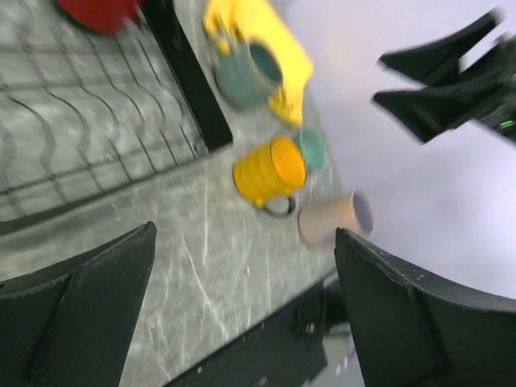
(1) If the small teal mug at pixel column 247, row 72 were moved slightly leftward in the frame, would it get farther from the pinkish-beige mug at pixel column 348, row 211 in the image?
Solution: Yes
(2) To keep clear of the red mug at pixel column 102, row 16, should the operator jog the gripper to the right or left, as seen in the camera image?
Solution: Right
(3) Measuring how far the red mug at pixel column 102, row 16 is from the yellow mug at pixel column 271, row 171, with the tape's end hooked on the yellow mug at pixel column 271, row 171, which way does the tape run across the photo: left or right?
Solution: Left
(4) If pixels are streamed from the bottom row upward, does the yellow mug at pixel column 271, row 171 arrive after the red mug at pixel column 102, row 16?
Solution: No
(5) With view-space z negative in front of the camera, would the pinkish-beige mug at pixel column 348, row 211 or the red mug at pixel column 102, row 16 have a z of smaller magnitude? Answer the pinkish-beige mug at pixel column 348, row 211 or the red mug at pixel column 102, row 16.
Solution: The red mug
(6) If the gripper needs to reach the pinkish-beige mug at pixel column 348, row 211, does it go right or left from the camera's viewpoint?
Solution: Right
